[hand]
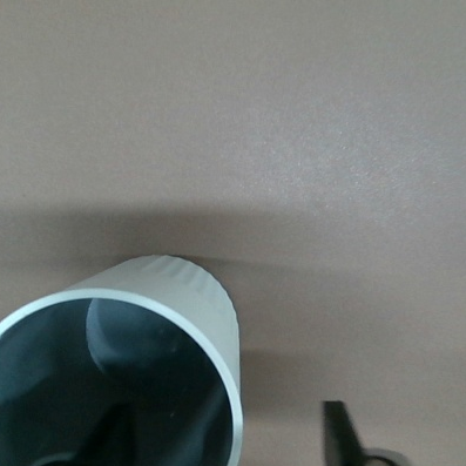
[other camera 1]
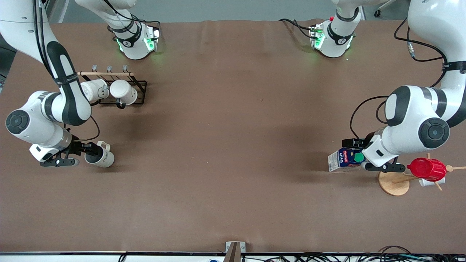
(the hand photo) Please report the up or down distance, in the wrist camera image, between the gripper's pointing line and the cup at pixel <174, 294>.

up: 4.6cm

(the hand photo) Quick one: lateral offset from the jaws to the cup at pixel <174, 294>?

left: 1.8cm

